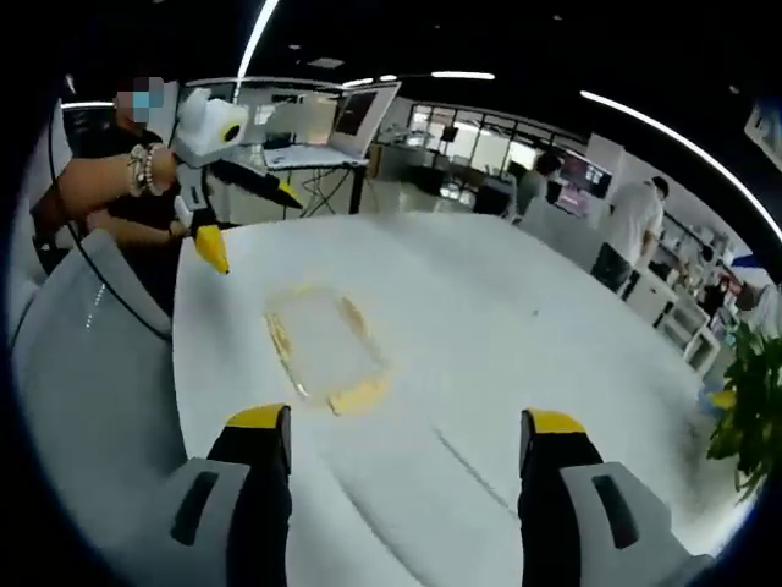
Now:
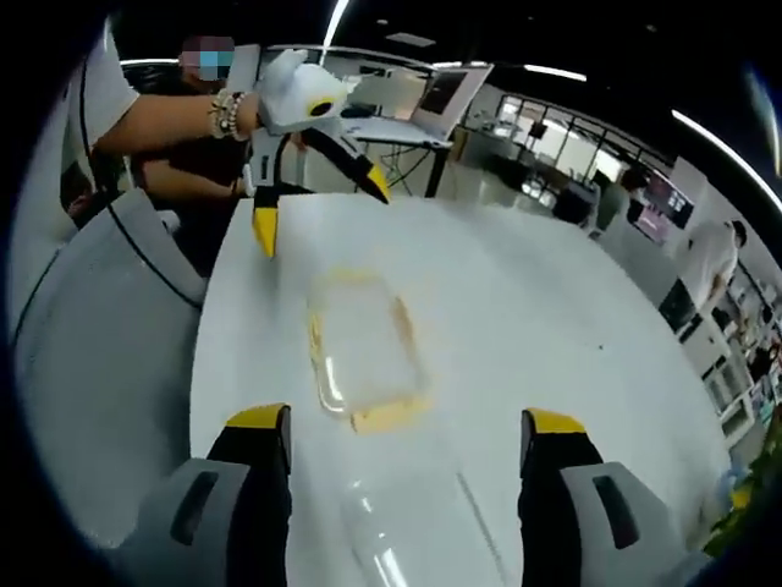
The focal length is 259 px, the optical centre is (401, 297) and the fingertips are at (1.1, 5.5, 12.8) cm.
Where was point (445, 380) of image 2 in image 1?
[403, 361]
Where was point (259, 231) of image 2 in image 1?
[206, 249]
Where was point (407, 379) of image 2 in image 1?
[371, 366]
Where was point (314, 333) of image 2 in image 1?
[280, 338]
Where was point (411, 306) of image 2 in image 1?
[358, 303]
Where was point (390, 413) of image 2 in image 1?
[362, 395]
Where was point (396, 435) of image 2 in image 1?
[371, 411]
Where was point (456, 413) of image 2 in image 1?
[420, 386]
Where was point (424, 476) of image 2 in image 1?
[406, 441]
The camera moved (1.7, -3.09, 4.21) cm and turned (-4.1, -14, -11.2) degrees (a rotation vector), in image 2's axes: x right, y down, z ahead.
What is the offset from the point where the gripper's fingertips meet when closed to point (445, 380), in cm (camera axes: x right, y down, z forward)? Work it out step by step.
Match in image 1: (403, 361)
Lens distortion: too large to triangulate
Estimated depth ≈ 26.4 cm
Right of the camera ≈ 4.7 cm
Down from the camera ≈ 8.9 cm
Offset = (right, down, depth) - fingertips = (4.7, 8.9, 26.4) - (1.1, 5.5, 12.8) = (3.6, 3.4, 13.6) cm
Between the fingers? no
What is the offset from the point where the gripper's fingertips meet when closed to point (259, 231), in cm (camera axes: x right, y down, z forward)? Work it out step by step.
Match in image 1: (206, 249)
Lens distortion: too large to triangulate
Estimated depth ≈ 20.5 cm
Right of the camera ≈ -12.9 cm
Down from the camera ≈ -6.0 cm
Offset = (right, down, depth) - fingertips = (-12.9, -6.0, 20.5) - (1.1, 5.5, 12.8) = (-14.0, -11.5, 7.7) cm
Between the fingers? no
